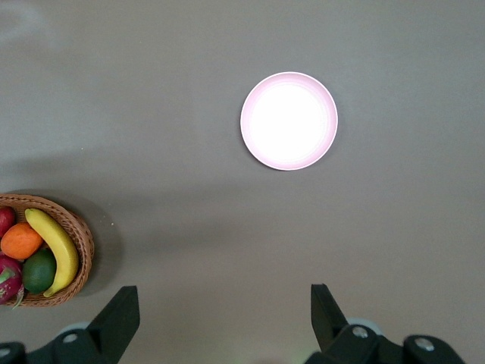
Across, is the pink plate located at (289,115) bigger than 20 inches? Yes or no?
no
